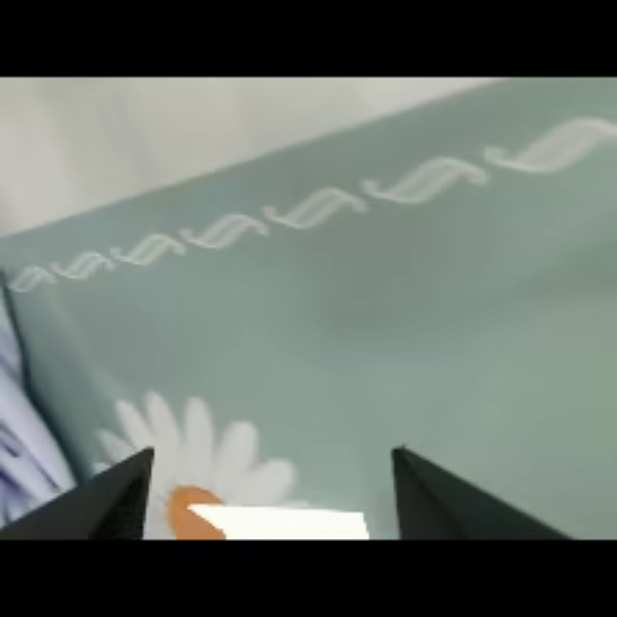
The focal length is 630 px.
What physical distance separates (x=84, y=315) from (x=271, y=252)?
0.10 metres

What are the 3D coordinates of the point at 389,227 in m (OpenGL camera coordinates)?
(0.037, 0.036, -0.194)

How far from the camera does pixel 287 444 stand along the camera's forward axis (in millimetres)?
241

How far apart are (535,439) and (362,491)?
6.6 cm

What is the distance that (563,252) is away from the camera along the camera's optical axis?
17.2cm

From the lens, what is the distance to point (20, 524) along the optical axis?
138 millimetres

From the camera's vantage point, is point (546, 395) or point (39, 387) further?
point (39, 387)

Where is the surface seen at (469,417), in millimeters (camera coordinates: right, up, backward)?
(64, -24, -200)

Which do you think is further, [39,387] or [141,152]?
[39,387]

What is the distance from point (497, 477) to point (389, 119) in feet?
0.38

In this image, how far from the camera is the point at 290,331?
22.4 centimetres

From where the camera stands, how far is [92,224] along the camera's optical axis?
253 mm

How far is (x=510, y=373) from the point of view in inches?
7.44

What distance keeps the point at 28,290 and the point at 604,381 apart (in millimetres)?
232

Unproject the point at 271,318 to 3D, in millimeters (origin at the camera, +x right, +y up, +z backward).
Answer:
(1, 9, -226)

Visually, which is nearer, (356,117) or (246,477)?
(356,117)

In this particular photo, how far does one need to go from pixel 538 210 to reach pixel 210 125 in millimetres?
108

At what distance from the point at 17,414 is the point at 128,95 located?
6.39 inches

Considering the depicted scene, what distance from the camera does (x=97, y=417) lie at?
0.29 meters

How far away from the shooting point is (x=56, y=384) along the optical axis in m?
0.30

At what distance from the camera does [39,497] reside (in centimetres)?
31.9
